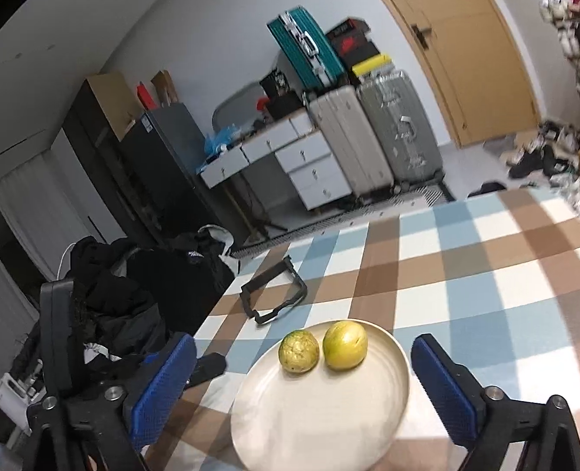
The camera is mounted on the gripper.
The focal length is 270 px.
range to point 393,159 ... 155 centimetres
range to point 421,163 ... 149 centimetres
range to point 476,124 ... 164 centimetres
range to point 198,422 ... 28 centimetres
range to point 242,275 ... 63 centimetres
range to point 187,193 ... 208 centimetres
